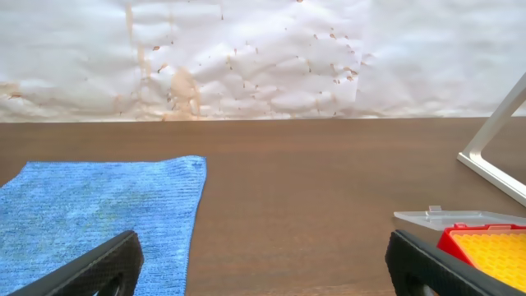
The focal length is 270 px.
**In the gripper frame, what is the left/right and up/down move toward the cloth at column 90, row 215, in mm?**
The sideways and vertical offset from the gripper's axis to the cloth at column 90, row 215 is 229 mm left and 156 mm down.

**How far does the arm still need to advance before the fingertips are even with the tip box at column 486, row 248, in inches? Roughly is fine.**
The forward distance from the fingertips along the gripper's axis to the tip box at column 486, row 248 is 5 in.

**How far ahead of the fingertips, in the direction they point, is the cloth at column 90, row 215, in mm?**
Along the gripper's pointing direction, the cloth at column 90, row 215 lies ahead of the fingertips by 184 mm.

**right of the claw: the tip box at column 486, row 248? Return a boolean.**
True

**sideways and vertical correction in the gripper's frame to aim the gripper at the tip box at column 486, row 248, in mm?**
To center the tip box at column 486, row 248 on the tool axis, the gripper moves 199 mm right and 113 mm down.

